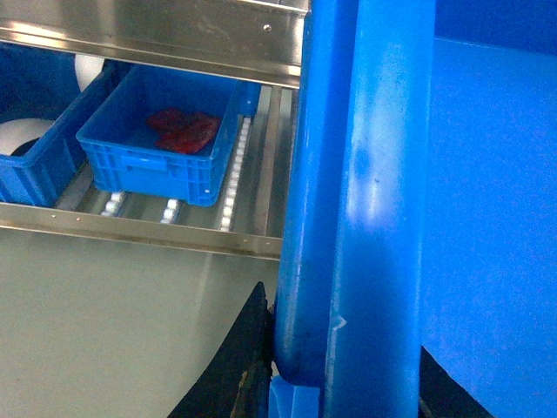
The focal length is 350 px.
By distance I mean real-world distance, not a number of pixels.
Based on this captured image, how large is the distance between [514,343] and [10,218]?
3.272 feet

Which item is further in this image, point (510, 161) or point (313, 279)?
point (510, 161)

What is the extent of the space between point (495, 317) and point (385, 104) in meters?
0.201

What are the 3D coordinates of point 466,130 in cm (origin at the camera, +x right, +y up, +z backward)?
(12.1, 5.8, -23.6)

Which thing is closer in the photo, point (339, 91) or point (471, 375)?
point (339, 91)

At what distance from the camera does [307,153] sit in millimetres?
77

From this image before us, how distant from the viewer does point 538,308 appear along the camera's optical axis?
218 mm

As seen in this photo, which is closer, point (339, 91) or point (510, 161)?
point (339, 91)

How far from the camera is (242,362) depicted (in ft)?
0.221

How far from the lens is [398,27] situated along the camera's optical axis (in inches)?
2.63

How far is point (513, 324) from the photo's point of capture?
0.699ft

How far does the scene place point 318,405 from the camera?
0.065 m

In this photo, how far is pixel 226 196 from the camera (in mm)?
950

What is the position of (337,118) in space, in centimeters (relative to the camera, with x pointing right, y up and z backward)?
(1.1, 2.1, -7.6)

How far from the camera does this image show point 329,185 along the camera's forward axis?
0.247ft

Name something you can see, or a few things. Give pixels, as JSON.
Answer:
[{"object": "smaller blue bin", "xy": [157, 144]}]
